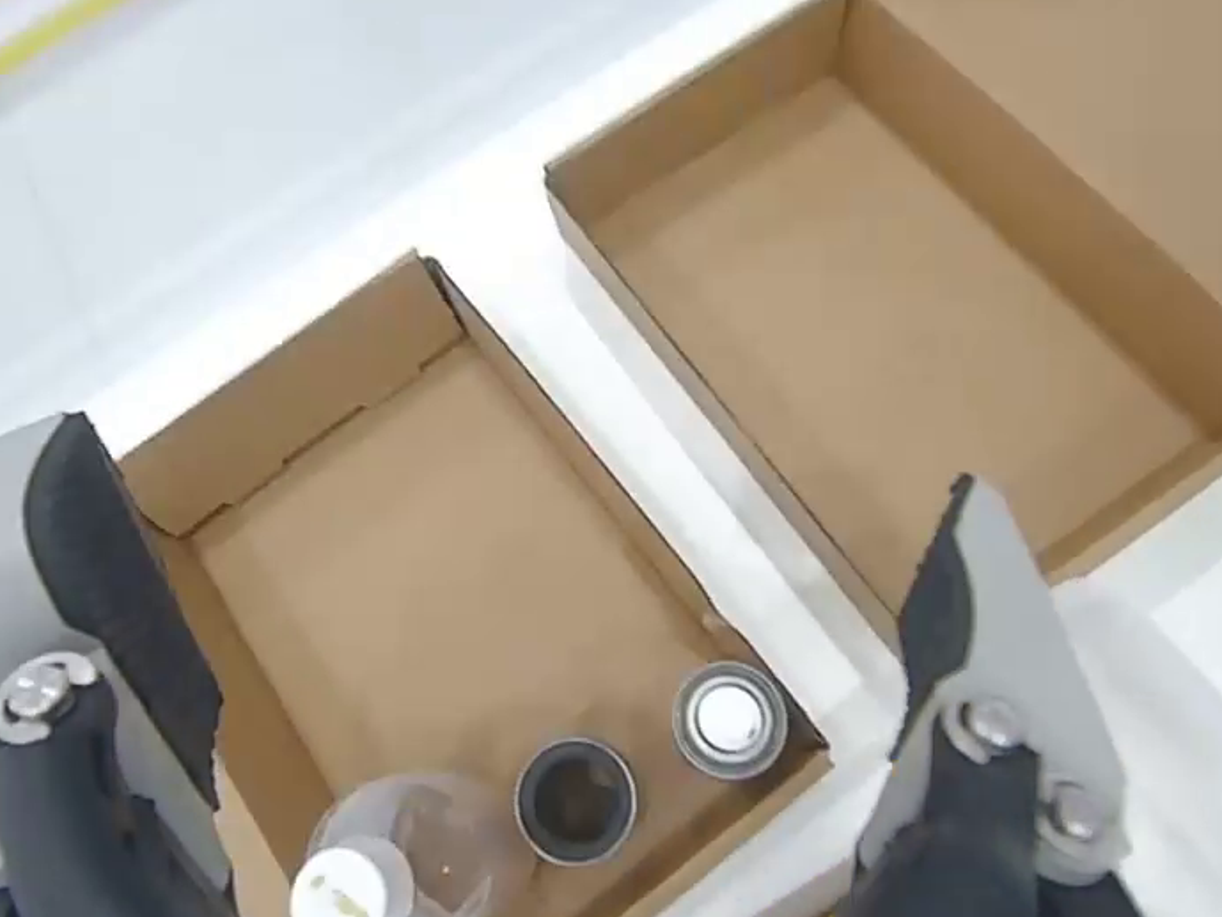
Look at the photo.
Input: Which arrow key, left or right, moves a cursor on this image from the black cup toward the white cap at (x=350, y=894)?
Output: Left
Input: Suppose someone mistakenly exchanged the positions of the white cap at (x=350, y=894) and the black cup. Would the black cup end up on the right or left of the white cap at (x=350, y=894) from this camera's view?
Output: Left
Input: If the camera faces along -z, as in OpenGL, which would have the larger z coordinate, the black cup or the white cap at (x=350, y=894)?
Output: The white cap
